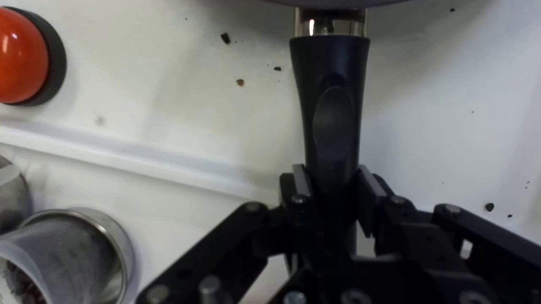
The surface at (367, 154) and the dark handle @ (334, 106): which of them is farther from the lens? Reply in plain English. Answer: That's the surface at (367, 154).
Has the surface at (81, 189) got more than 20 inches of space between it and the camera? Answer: No
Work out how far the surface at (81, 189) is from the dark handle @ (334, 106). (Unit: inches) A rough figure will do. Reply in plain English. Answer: About 8 inches apart.
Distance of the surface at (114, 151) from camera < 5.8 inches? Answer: No
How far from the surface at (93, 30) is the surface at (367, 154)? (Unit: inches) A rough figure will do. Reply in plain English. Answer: Estimated: 9 inches.
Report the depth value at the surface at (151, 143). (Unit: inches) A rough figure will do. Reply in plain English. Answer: It's about 9 inches away.
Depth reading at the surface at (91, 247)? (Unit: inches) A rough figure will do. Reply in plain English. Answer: Close to 8 inches.
